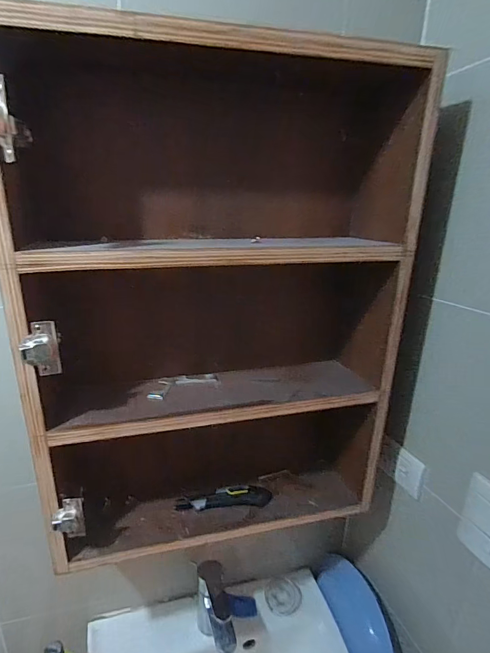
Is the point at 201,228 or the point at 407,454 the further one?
the point at 407,454

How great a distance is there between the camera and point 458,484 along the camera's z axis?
0.587 m

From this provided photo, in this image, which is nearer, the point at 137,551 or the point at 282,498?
the point at 137,551

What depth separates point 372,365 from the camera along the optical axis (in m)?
0.599

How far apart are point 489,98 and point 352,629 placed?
2.887 feet

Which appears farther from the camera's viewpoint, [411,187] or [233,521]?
[233,521]

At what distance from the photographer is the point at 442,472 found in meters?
0.609

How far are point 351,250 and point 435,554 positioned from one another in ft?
1.672

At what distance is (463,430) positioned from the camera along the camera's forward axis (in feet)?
1.907

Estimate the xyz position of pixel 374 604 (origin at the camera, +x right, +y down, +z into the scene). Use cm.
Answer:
(23.2, 50.9, 68.9)

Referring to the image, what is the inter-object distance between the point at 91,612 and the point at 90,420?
1.847ft

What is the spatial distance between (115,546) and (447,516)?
49.9 centimetres

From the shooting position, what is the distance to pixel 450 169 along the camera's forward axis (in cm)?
57.6

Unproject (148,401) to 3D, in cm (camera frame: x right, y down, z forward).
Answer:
(-13.8, 10.8, 52.1)

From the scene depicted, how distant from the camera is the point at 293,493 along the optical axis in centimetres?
64.5

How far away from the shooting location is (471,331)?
563mm

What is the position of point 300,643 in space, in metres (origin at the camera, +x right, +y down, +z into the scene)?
(0.105, 0.631, 0.730)

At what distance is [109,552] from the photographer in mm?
519

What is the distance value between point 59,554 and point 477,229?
714 mm

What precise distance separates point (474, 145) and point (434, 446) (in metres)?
0.431

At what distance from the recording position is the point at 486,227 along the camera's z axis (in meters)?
0.537
